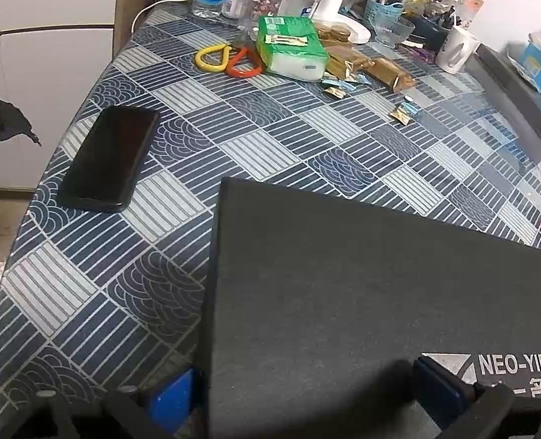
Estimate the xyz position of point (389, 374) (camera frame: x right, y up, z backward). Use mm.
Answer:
(49, -63, -139)

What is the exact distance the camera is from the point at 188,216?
378 millimetres

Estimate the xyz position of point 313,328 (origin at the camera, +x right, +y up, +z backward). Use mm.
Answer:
(17, -43, -144)

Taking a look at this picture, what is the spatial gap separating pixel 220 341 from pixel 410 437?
0.086 metres

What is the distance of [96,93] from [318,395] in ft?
1.681

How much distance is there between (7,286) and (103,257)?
10.2cm

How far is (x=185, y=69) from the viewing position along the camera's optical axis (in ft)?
1.838

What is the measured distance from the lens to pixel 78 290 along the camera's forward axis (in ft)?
0.980

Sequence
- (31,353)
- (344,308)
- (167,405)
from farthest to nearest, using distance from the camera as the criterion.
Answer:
(31,353) > (344,308) > (167,405)

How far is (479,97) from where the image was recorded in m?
0.866

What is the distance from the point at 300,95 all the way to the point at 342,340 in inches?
19.92

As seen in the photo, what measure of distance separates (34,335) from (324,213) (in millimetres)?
261

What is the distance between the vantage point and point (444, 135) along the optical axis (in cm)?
64.0

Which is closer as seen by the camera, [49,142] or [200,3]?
[200,3]

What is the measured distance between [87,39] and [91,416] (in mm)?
924

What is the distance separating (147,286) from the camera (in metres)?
0.318

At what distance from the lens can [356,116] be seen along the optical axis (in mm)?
586

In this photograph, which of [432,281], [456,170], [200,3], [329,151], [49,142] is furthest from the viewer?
[49,142]

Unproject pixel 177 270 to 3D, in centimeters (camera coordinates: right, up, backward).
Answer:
(-8.6, -4.5, -33.6)

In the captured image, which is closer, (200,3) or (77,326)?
(77,326)

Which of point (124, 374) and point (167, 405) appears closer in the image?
point (167, 405)

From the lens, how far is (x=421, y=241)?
0.188 metres

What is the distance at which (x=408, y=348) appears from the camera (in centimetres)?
14.9
